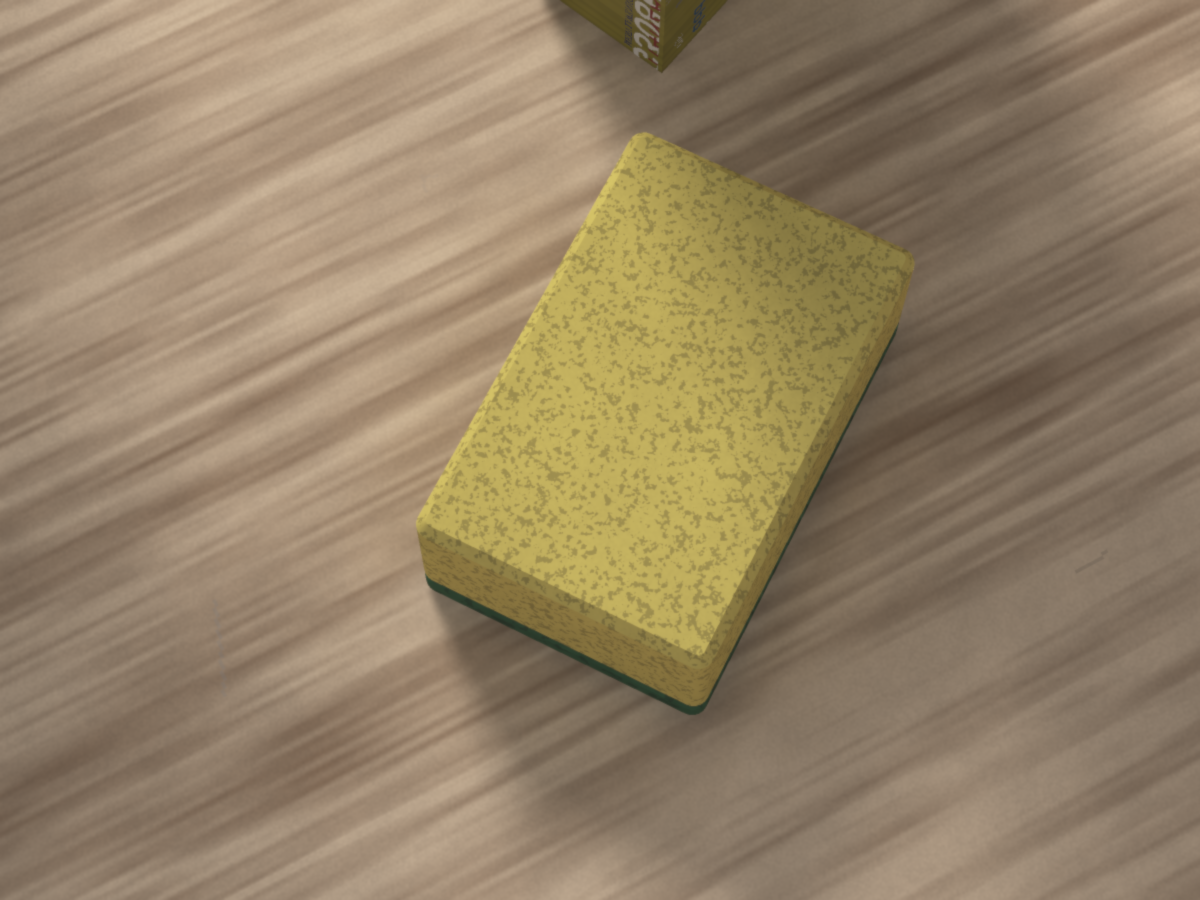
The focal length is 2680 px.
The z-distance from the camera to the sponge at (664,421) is 518 millimeters.
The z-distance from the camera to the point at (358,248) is 571 millimeters.
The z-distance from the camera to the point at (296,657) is 539 millimeters.
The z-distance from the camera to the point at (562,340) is 524 millimeters.
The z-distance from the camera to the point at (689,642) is 503 millimeters.
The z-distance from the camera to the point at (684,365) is 523 millimeters.
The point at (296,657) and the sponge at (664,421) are 90 millimeters apart.
